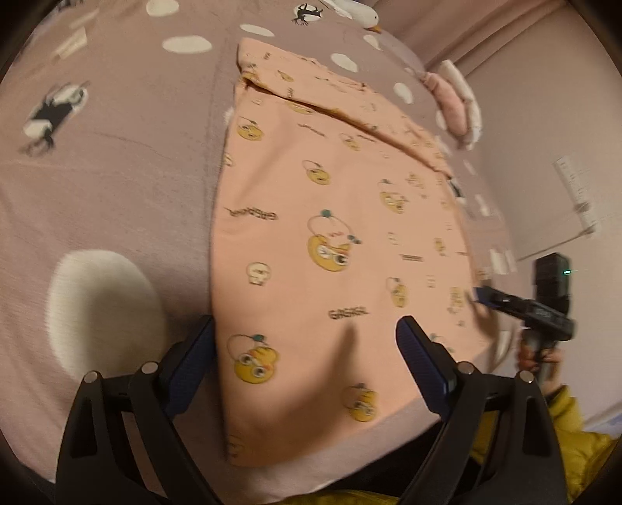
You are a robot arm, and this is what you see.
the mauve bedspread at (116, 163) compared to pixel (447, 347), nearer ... the mauve bedspread at (116, 163)
